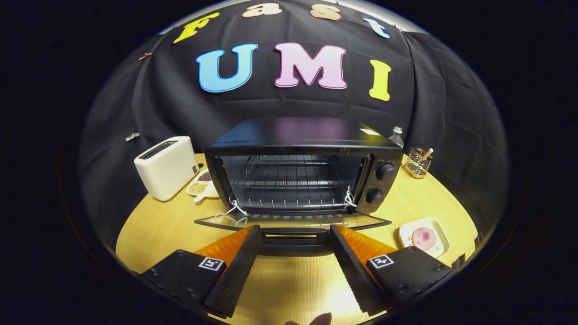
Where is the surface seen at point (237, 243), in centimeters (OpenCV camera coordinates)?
(-4.6, 7.1, 10.2)

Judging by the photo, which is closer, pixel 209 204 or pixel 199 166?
pixel 209 204

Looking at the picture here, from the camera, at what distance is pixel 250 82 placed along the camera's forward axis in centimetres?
55.3

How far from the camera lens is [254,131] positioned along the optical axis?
25.6 centimetres

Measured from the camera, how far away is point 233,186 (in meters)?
0.278

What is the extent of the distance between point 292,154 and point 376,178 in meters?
0.156

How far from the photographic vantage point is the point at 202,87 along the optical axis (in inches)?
20.31

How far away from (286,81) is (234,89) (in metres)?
0.248

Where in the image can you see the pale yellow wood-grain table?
[289, 284]

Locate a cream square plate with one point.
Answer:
(441,234)

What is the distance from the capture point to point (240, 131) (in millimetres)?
262

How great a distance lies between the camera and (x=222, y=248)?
0.089m

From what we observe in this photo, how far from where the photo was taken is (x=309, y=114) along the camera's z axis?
675 millimetres

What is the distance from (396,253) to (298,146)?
0.177 meters

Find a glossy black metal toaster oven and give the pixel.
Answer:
(303, 155)

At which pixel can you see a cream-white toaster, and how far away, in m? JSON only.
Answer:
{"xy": [165, 167], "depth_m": 0.307}

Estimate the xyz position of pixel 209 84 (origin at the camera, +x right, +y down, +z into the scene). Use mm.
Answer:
(-404, -465, 516)

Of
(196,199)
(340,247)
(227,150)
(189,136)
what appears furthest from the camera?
(189,136)

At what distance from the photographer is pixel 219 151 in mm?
202

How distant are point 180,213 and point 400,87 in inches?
49.30

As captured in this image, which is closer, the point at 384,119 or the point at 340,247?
the point at 340,247
